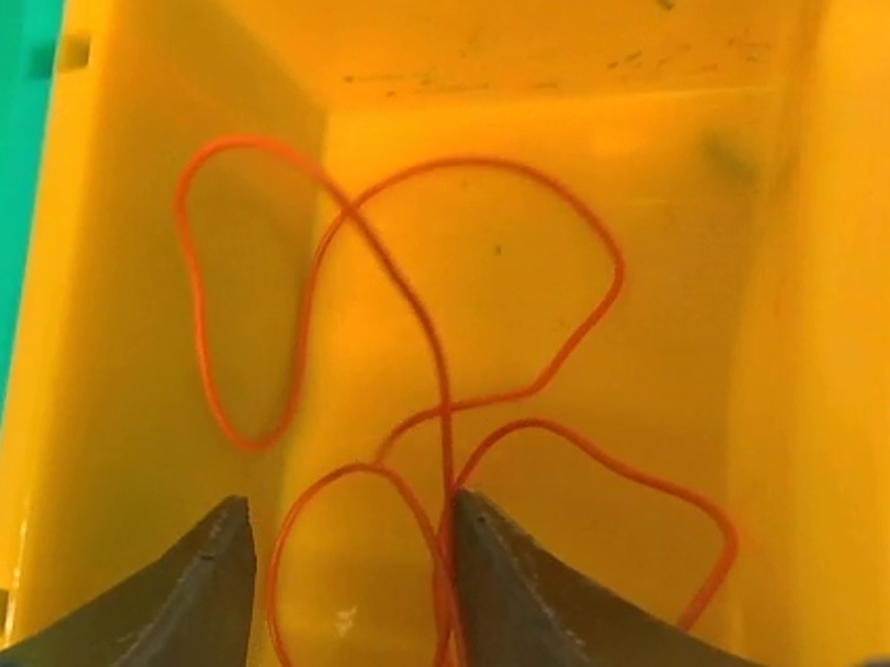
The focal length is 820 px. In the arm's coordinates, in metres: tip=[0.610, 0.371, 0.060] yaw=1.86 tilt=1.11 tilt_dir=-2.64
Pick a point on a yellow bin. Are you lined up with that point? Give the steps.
Yellow bin: at (716, 64)
Going straight down, the gripper lands at: (414, 519)
Error right in the image: about 0.067 m
Error up in the image: about 0.082 m
Image right, in the arm's axes = (cos(yaw), sin(yaw)) = (cos(1.86), sin(1.86)) = (-0.285, 0.958)
Image up, in the arm's axes = (-sin(yaw), cos(yaw)) = (-0.958, -0.285)
Move = error right * image right + error up * image up = 0.067 * (-0.285, 0.958) + 0.082 * (-0.958, -0.285) = (-0.098, 0.041) m
Goal = tip + move = (0.610, 0.371) + (-0.098, 0.041) = (0.512, 0.412) m
Distance to move = sqrt((-0.098)^2 + 0.041^2) = 0.106 m
Lined up (within 0.02 m)? 0.106 >= 0.02, so no
